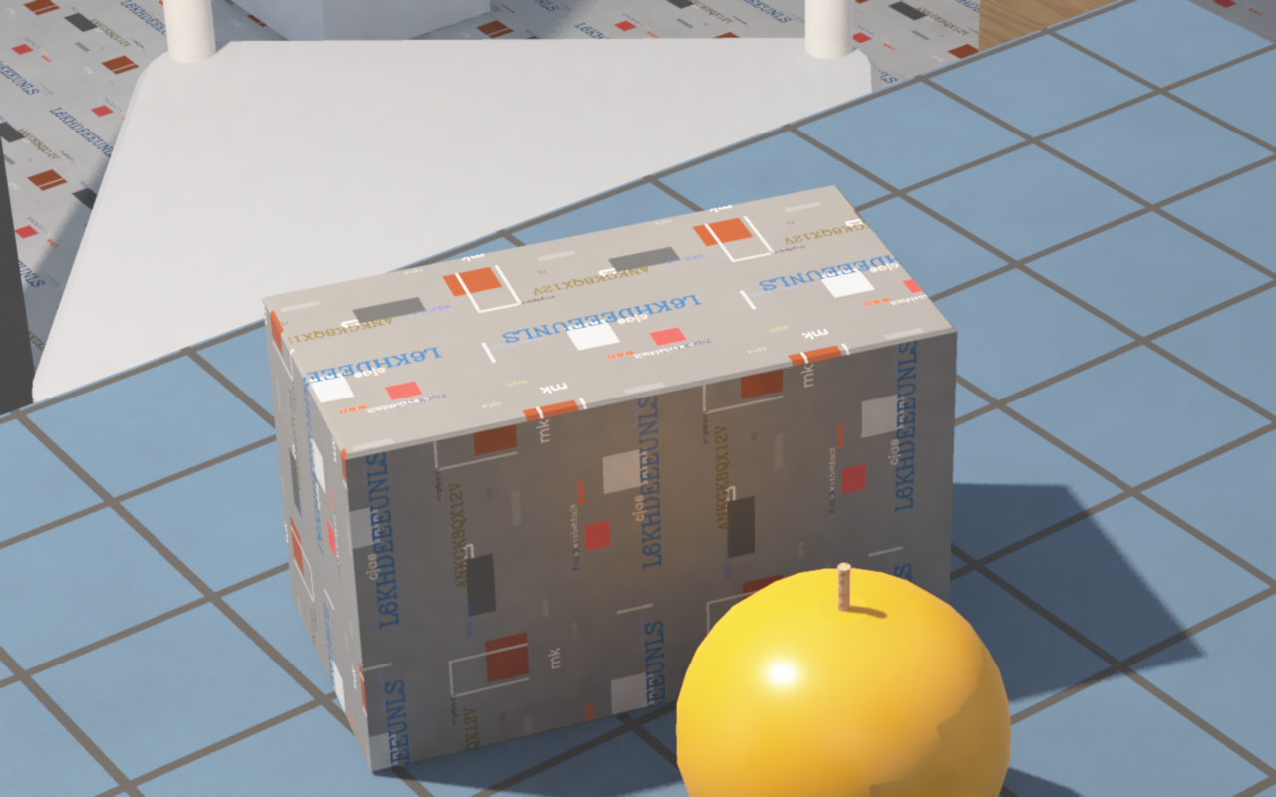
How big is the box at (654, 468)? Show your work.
Real size: about 15.5 cm
Endpoints: (287, 540), (954, 410)
Size in pixels = sqrt((954 - 287)^2 + (540 - 410)^2) = 680 px
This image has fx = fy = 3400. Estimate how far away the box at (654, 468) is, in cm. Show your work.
Depth = focal length * real size / size in pixels = 3400 * 15.5 / 680 = 77.5 cm
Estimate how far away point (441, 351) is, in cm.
72.7
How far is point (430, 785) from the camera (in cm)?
73.5
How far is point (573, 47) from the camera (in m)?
2.025
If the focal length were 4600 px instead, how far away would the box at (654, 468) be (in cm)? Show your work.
Depth = focal length * real size / size in pixels = 4600 * 15.5 / 680 = 104.9 cm
